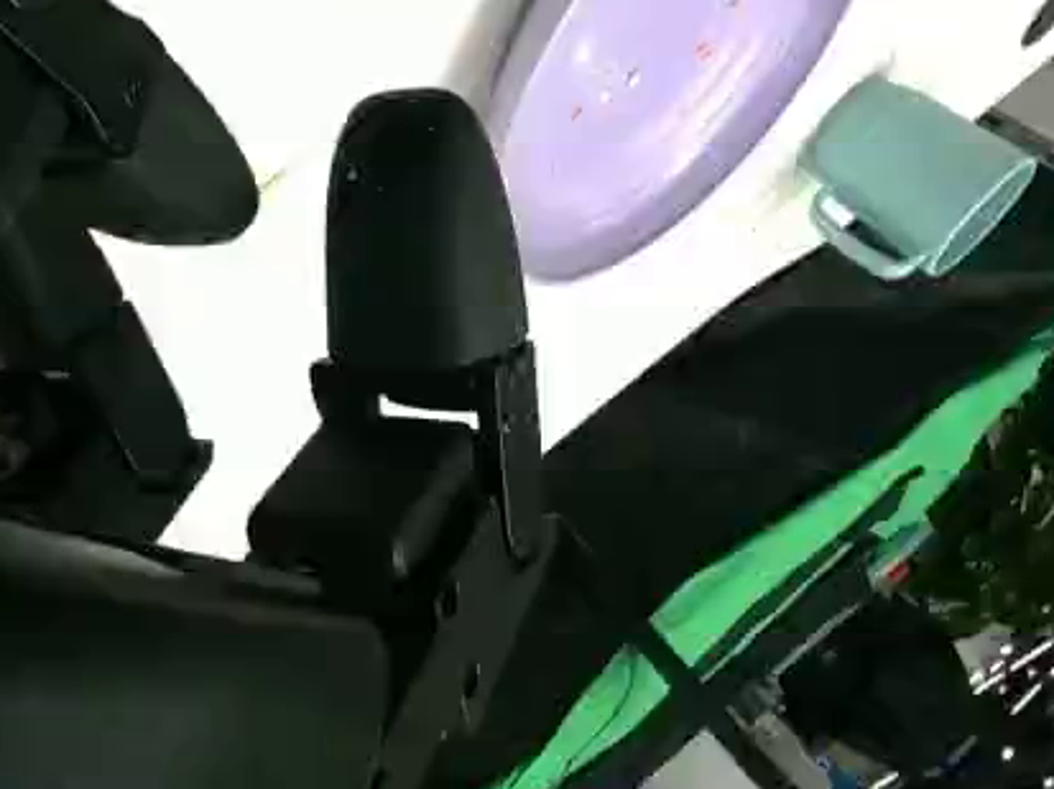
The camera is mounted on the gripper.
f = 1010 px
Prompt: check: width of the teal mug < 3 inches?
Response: no

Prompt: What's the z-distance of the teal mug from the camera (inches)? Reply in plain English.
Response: The teal mug sits about 20.8 inches away.

